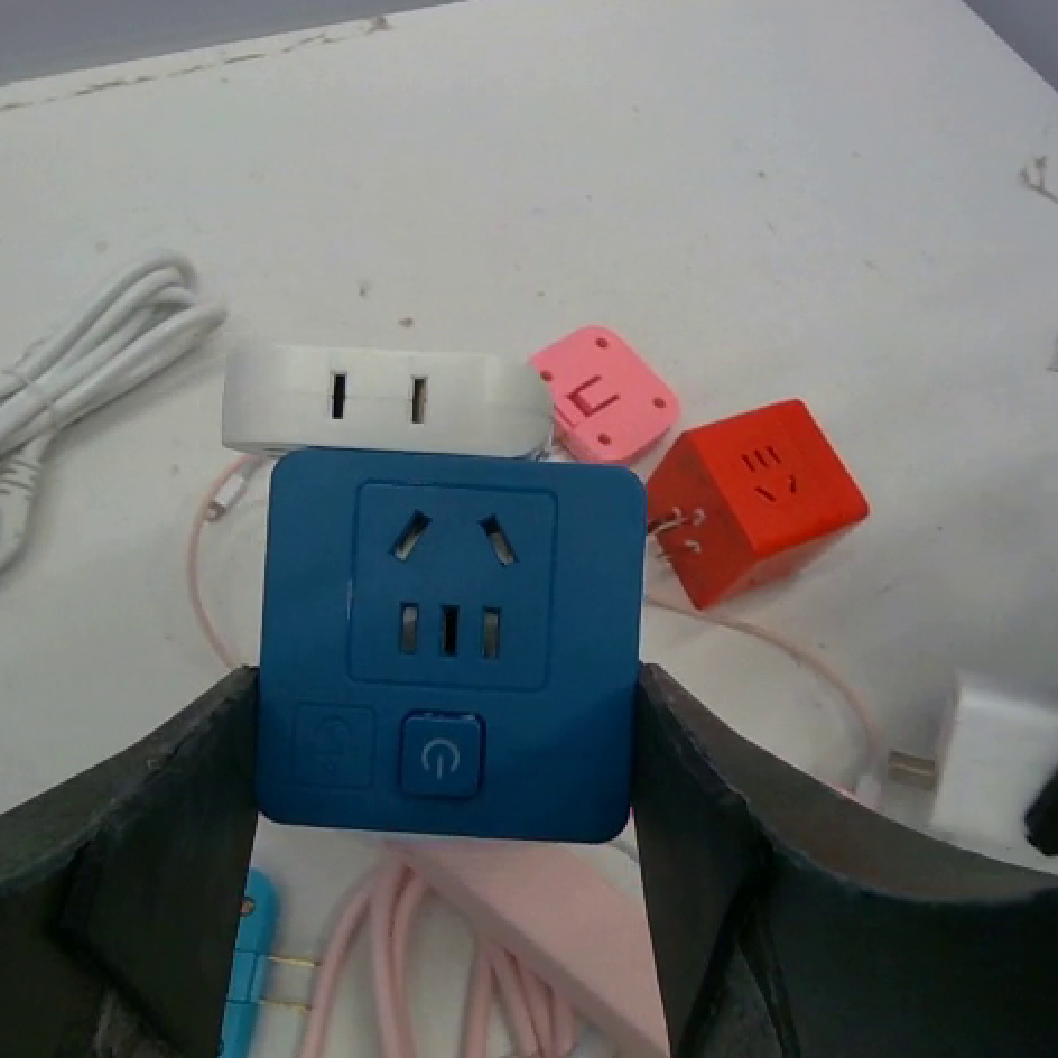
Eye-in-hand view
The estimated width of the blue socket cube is 57 millimeters.
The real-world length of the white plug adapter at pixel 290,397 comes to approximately 53 millimeters.
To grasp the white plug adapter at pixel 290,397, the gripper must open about 16 millimeters.
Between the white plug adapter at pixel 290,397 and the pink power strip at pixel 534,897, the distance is 170 millimeters.
